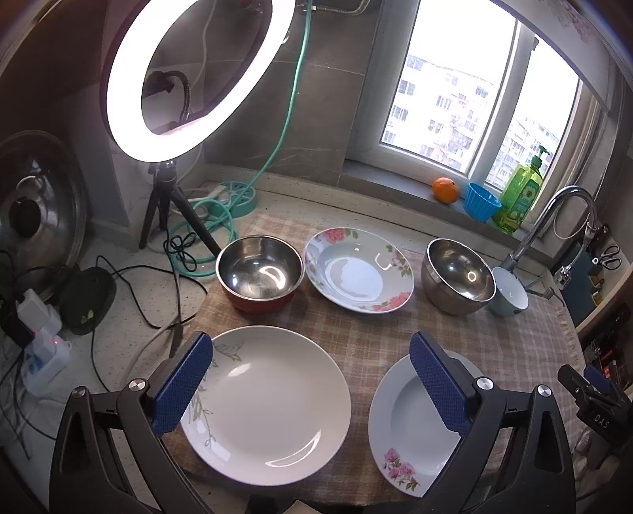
How far is pixel [206, 281] from me, looking through this camera? (in centimeters) Reply in plain English. The estimated depth of pixel [206, 281] from the camera is 37.3 centimeters.
Depth to pixel [161, 210], please. (in centimeters) Reply in plain English. The camera's distance to pixel [161, 210] comes out to 36.6 centimeters.
Would pixel [212, 455] be farther from the viewpoint than pixel [350, 61]? no
Can you tell how far pixel [455, 377] is from the camera? (in centimeters) Reply in plain English. The camera is separated from pixel [455, 377] by 6.9 centimeters.
